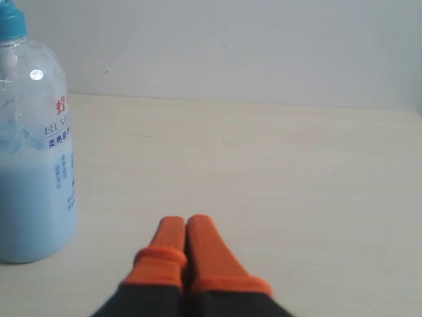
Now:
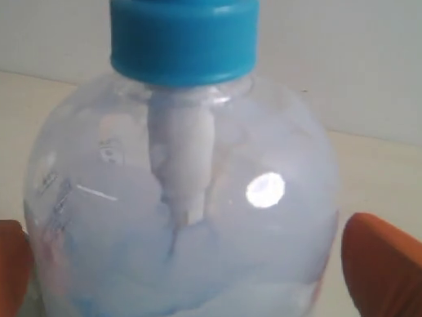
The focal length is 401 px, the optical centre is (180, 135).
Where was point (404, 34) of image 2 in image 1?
[155, 29]
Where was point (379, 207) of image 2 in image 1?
[151, 129]
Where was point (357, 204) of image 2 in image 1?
[138, 130]
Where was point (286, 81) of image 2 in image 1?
[94, 63]
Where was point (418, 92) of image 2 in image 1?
[171, 64]
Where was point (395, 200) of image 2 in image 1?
[160, 125]
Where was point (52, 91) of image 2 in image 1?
out of view
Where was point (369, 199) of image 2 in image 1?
[146, 127]
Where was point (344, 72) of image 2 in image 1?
[128, 55]
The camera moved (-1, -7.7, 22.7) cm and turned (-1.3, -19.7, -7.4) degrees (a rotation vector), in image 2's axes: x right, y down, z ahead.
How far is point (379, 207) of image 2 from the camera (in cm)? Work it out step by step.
In image 1: (151, 129)
Lens distortion: small
Without the rotation = (151, 129) rotated by (1.3, 19.7, 7.4) degrees = (293, 125)
Disparity in x = 293 - 379 = -86 px
Pixels from centre = 293 - 180 = 113 px
Depth = (focal length * move right - pixels from centre * move ahead) / disparity = (401 * (-1) - 113 * 22.7) / (-86) = (-401 - 2565.1) / (-86) = -2966.1 / (-86) = 34.5 cm
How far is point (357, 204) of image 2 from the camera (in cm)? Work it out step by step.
In image 1: (138, 130)
Lens distortion: small
Without the rotation = (138, 130) rotated by (1.3, 19.7, 7.4) degrees = (279, 124)
Disparity in y = 124 - 204 = -80 px
Pixels from centre = 124 - 135 = -11 px
Depth = (focal length * move down - pixels from centre * move ahead) / disparity = (401 * (-7.7) - (-11) * 22.7) / (-80) = (-3087.7 - (-249.7)) / (-80) = -2838 / (-80) = 35.5 cm
